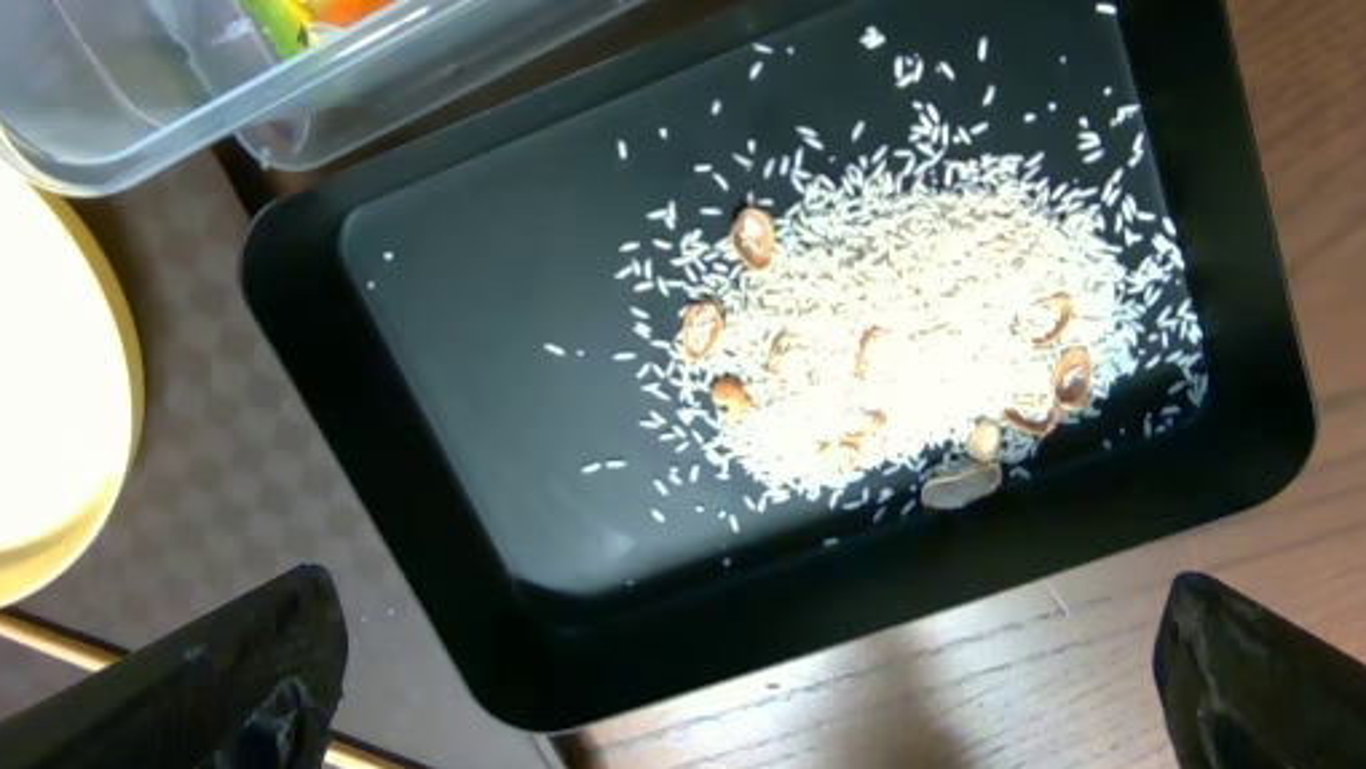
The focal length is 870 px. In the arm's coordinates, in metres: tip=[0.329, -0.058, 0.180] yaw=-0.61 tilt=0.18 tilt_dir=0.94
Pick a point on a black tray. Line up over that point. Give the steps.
Black tray: at (429, 266)
Where the gripper would land: (740, 294)
Gap right in the picture ≈ -0.100 m
Gap up in the picture ≈ 0.008 m
Picture right, in the arm's axes = (cos(yaw), sin(yaw)) = (cos(-0.61), sin(-0.61)) = (0.820, -0.573)
Picture up, in the arm's axes = (-sin(yaw), cos(yaw)) = (0.573, 0.820)
Move = gap right · picture right + gap up · picture up = -0.100 · (0.820, -0.573) + 0.008 · (0.573, 0.820) = (-0.077, 0.064) m
Goal = tip + move = (0.329, -0.058) + (-0.077, 0.064) = (0.252, 0.006) m
Length of the move = √((-0.077)² + 0.064²) = 0.100 m
Lined up to begin with (within 0.02 m)? 0.100 ≥ 0.02, so no
